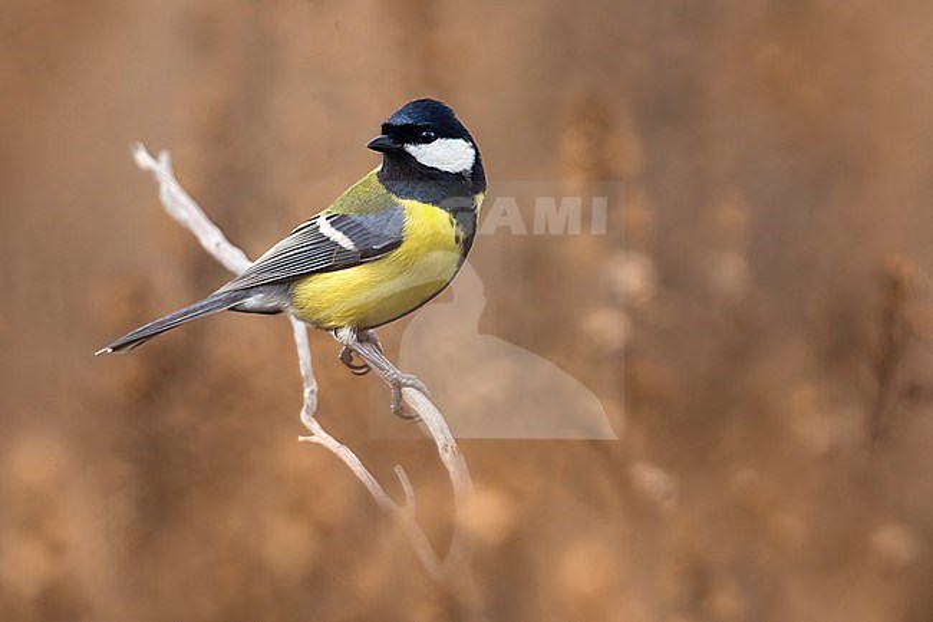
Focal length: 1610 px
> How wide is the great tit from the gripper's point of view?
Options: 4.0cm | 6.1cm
4.0cm
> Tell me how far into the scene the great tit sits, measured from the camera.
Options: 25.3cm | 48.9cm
48.9cm
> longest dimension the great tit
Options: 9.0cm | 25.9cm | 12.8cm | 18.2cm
12.8cm
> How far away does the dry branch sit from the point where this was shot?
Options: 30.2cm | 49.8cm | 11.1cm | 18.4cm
49.8cm
